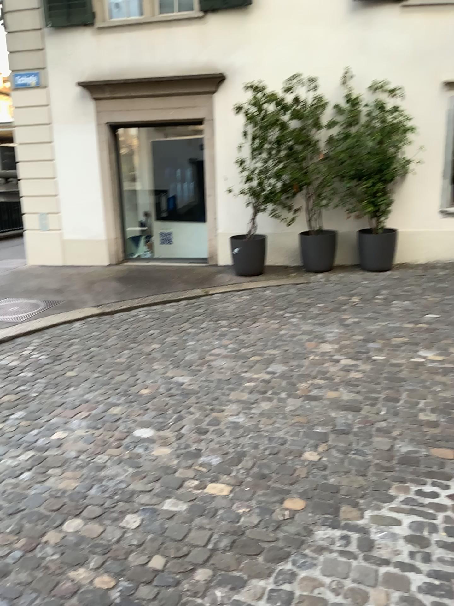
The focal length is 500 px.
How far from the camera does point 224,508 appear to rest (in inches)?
90.9

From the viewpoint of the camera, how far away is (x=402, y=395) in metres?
3.31

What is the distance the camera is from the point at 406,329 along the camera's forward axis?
4.62 meters

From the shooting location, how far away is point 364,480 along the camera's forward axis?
8.04 ft

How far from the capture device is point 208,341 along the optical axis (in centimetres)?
461

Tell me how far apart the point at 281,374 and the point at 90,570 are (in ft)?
6.84

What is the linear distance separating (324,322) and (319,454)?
238cm

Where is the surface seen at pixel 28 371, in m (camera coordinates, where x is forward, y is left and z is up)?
(4.20, 1.66, -0.59)

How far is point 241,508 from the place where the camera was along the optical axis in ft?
7.55

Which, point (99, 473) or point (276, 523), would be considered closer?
point (276, 523)

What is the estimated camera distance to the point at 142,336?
4863mm

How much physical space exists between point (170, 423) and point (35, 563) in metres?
1.20

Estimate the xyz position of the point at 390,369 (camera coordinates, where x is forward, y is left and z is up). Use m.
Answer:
(3.75, -1.21, -0.51)

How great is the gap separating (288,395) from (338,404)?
35 centimetres

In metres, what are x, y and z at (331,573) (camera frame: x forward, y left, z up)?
(1.91, -0.39, -1.03)

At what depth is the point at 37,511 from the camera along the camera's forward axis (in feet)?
7.84

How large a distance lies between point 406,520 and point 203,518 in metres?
0.88

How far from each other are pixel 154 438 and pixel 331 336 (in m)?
2.13

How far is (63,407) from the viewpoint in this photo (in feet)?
11.4
